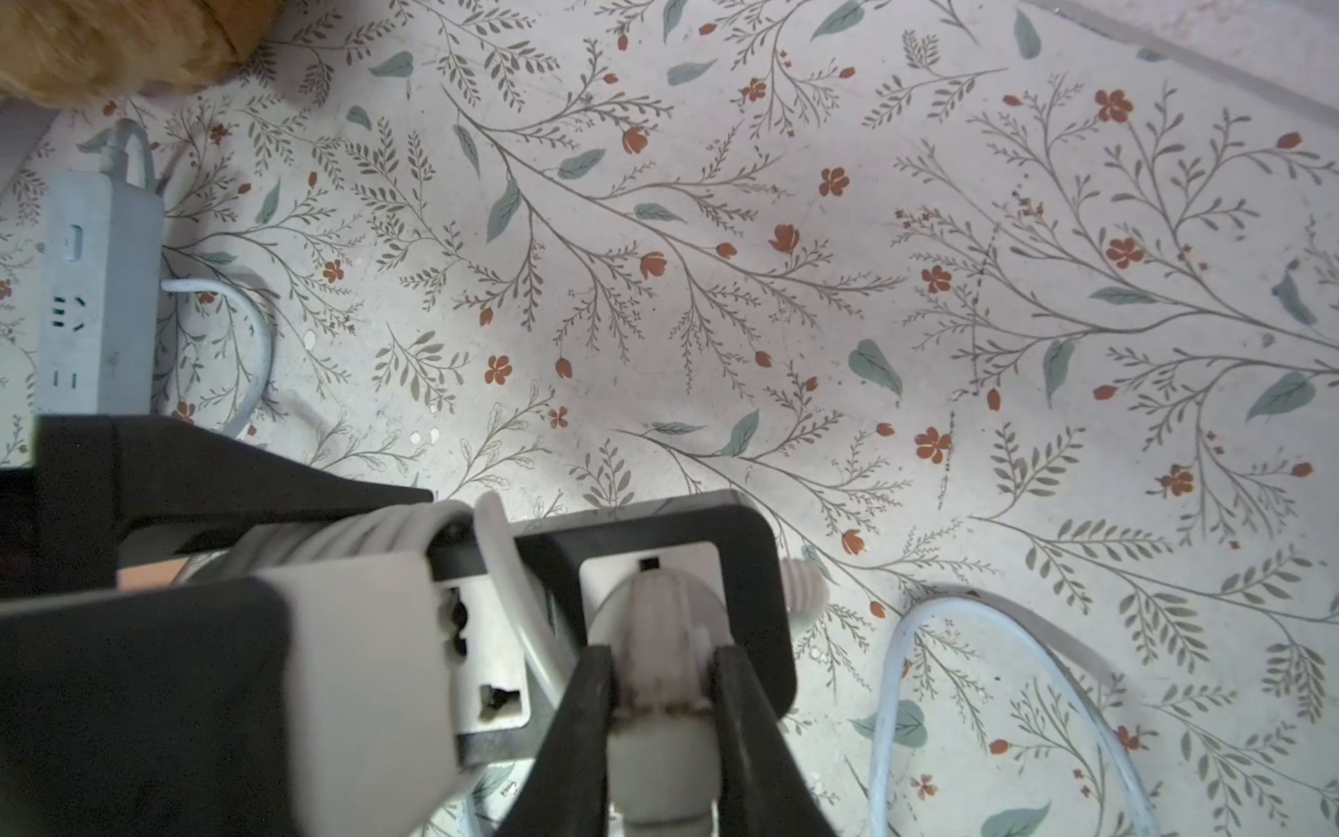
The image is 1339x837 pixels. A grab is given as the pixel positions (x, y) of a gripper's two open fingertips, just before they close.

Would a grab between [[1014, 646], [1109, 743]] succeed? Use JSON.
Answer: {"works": false, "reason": "slips"}

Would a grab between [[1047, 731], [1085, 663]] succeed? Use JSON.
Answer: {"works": true}

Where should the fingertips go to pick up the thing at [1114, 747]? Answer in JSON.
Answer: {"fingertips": [[1017, 686], [1053, 630]]}

